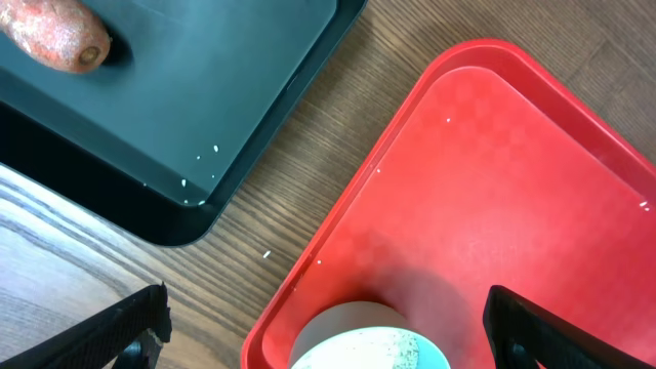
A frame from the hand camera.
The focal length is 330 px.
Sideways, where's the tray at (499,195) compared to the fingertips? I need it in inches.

With respect to the gripper tips, the lateral displacement of the tray at (499,195) is 4.9 inches right.

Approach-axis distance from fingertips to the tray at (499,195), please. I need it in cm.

Projected onto the approach axis, the distance from the fingertips to the tray at (499,195) comes to 14.4 centimetres.

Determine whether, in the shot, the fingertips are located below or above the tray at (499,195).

In the shot, the fingertips are below the tray at (499,195).

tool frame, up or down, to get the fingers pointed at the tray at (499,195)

For pointing at the tray at (499,195), the required vertical shift in the gripper's frame is down.

